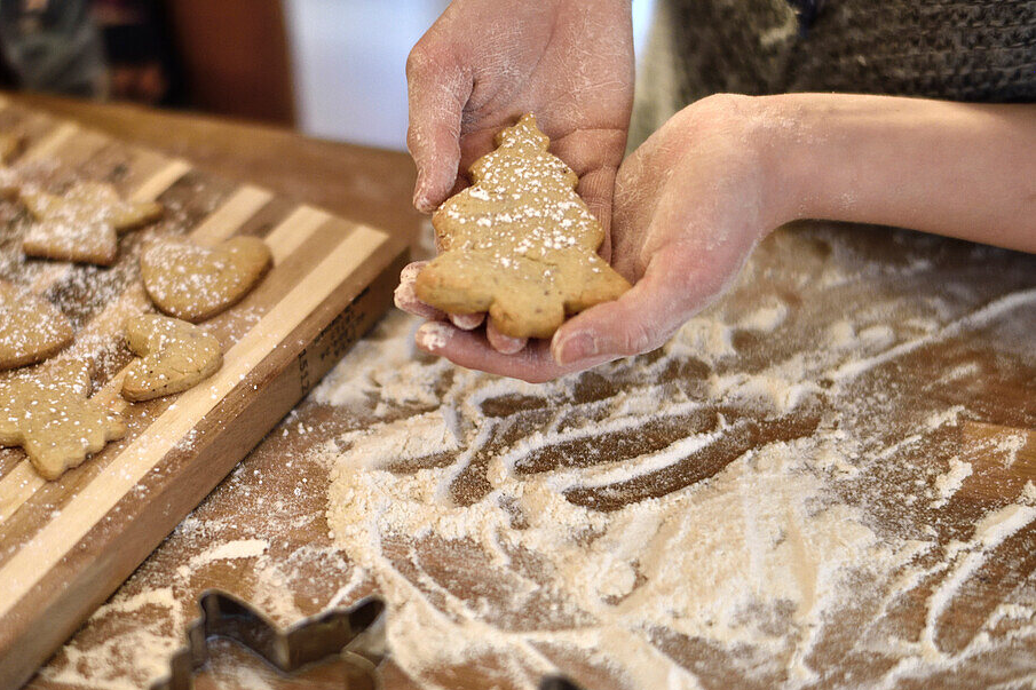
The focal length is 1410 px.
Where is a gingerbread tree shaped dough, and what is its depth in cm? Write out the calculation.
Pixel: (519, 243)
Endpoints: (516, 335), (523, 117)
Span in pixels = √((523 - 516)² + (335 - 117)²) = 218 px
Real span ≈ 8.5 cm
Depth = focal length × real span / span in pixels = 1410 × 8.5 / 218 = 55.0 cm
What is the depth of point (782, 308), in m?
0.627
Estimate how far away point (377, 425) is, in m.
0.581
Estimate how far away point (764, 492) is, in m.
0.544
